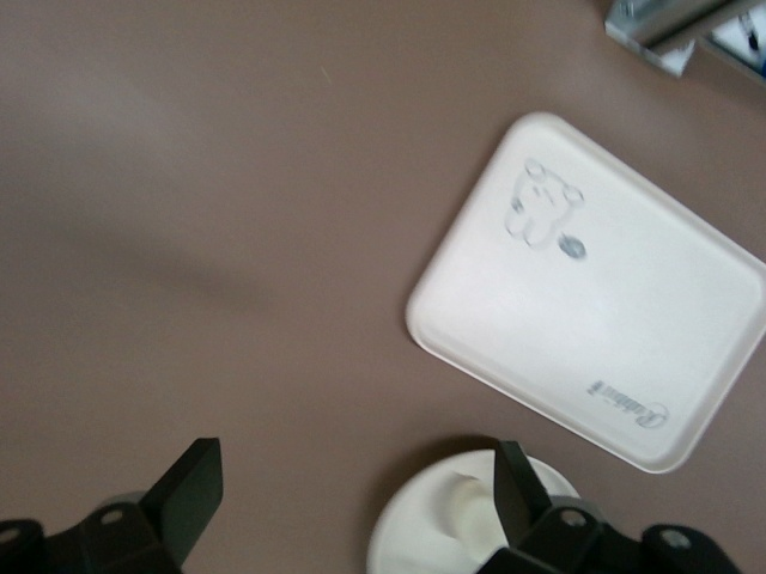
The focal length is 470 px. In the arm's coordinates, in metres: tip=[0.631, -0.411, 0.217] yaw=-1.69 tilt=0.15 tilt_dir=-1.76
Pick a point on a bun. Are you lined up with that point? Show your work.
Bun: pixel (468, 513)
Going straight down, the gripper lands at: (335, 343)
Gap right in the image ≈ 0.102 m
Gap up in the image ≈ -0.140 m
Image right, in the arm's axes = (cos(yaw), sin(yaw)) = (cos(-1.69), sin(-1.69)) = (-0.119, -0.993)
Image up, in the arm's axes = (-sin(yaw), cos(yaw)) = (0.993, -0.119)
Move = gap right × image right + gap up × image up = 0.102 × (-0.119, -0.993) + (-0.140) × (0.993, -0.119) = (-0.151, -0.085) m
Target = tip + move = (0.631, -0.411) + (-0.151, -0.085) = (0.480, -0.496) m
Length of the move = √((-0.151)² + (-0.085)²) = 0.173 m
Lined up (within 0.02 m)? 0.173 ≥ 0.02, so no
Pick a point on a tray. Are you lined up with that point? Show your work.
Tray: pixel (599, 299)
Going straight down, the gripper lands at: (335, 343)
Gap right in the image ≈ 0.226 m
Gap up in the image ≈ 0.029 m
Image right, in the arm's axes = (cos(yaw), sin(yaw)) = (cos(-1.69), sin(-1.69)) = (-0.119, -0.993)
Image up, in the arm's axes = (-sin(yaw), cos(yaw)) = (0.993, -0.119)
Move = gap right × image right + gap up × image up = 0.226 × (-0.119, -0.993) + 0.029 × (0.993, -0.119) = (0.002, -0.228) m
Target = tip + move = (0.631, -0.411) + (0.002, -0.228) = (0.633, -0.639) m
Length of the move = √(0.002² + (-0.228)²) = 0.228 m
Lined up (within 0.02 m)? 0.228 ≥ 0.02, so no
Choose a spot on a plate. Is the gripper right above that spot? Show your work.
Plate: pixel (407, 544)
Going straight down, the gripper lands at: (335, 343)
Gap right in the image ≈ 0.055 m
Gap up in the image ≈ -0.177 m
Image right, in the arm's axes = (cos(yaw), sin(yaw)) = (cos(-1.69), sin(-1.69)) = (-0.119, -0.993)
Image up, in the arm's axes = (-sin(yaw), cos(yaw)) = (0.993, -0.119)
Move = gap right × image right + gap up × image up = 0.055 × (-0.119, -0.993) + (-0.177) × (0.993, -0.119) = (-0.182, -0.034) m
Target = tip + move = (0.631, -0.411) + (-0.182, -0.034) = (0.449, -0.445) m
Length of the move = √((-0.182)² + (-0.034)²) = 0.185 m
Lined up (within 0.02 m)? 0.185 ≥ 0.02, so no
